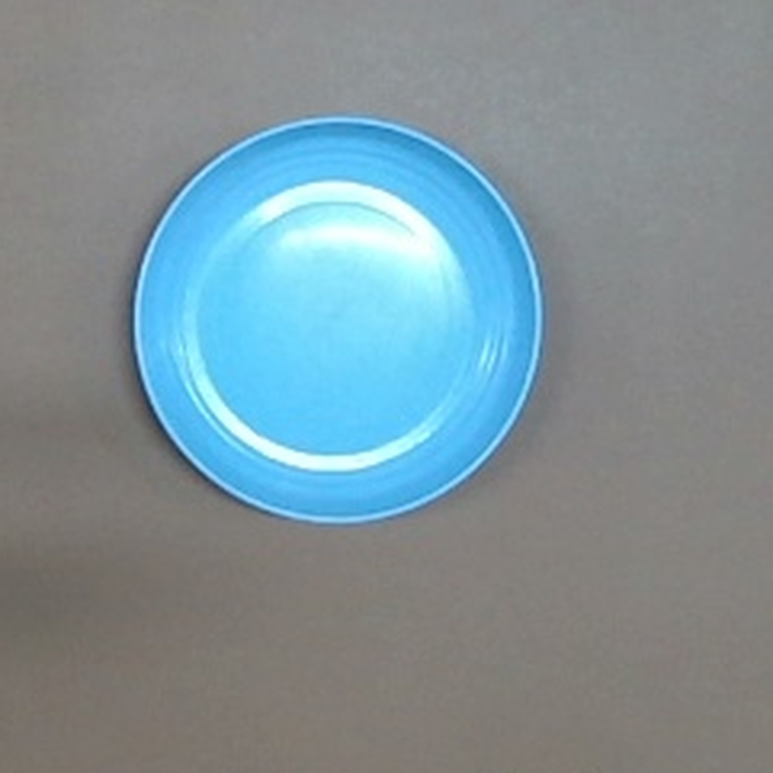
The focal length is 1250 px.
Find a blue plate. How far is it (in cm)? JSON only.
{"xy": [341, 299], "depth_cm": 62.0}
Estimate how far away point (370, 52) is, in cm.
61.3
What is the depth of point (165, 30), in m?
0.610
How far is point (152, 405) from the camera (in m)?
0.628
